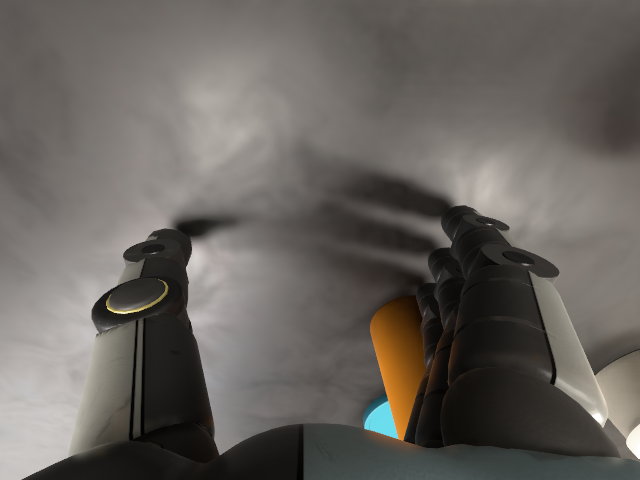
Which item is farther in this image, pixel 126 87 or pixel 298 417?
pixel 298 417

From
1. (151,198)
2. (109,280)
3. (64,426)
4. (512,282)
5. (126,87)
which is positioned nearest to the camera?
(512,282)

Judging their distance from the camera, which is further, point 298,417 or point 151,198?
point 298,417

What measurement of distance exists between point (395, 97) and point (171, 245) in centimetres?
14.9

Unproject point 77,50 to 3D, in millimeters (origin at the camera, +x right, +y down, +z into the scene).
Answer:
(-122, -95, 117)

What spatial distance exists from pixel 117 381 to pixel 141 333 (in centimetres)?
1.6

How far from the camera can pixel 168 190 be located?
0.151 m

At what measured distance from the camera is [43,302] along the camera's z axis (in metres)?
0.190

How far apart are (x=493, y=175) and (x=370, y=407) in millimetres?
263

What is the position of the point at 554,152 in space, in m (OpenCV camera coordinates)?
(0.146, -0.055, 0.145)

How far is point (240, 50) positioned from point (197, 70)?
0.025 meters

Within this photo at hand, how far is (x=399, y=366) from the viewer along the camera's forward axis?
0.150 metres

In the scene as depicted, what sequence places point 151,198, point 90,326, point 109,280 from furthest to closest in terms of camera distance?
point 90,326 > point 109,280 > point 151,198

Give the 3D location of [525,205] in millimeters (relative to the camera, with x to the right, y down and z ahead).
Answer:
(142, -24, 161)

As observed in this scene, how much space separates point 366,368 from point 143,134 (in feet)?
0.874

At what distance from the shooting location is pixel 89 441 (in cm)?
5.2

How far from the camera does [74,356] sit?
22.1cm

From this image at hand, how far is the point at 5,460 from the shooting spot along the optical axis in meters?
0.312

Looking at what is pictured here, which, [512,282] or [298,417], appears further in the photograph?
[298,417]

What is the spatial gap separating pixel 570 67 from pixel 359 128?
0.116 m

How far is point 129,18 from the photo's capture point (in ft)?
0.368

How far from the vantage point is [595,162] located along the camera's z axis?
0.149m

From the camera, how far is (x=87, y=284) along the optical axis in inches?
7.21
